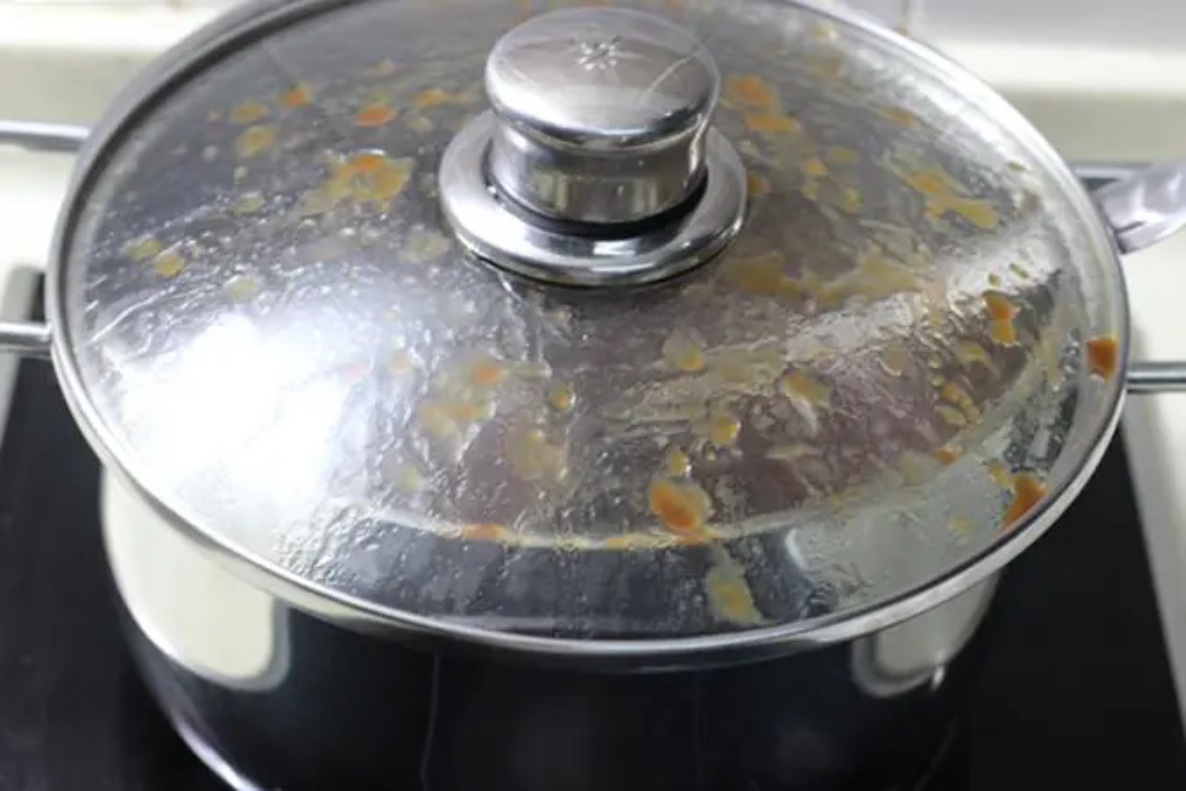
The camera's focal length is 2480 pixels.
<question>In the actual world, the metal trim ring at (x=586, y=250) is how far from the lid knob at (x=600, y=115)? Use centimeters. Just the number.</question>
<answer>3.3</answer>
<question>Pixel (x=69, y=521) from pixel (x=549, y=322), distance? Use centimeters. Just the number.</question>
<answer>19.2</answer>
<question>Pixel (x=546, y=427) vs pixel (x=69, y=521): is the first one farther from the camera?</question>
<answer>No.</answer>
<question>Can you tell how far pixel (x=854, y=52) is from the camera? Use centimeters. Just the number.</question>
<answer>66.0</answer>
<question>The lid knob at (x=600, y=115) is how far from the camera? Use centimeters. Just the number.</question>
<answer>55.2</answer>
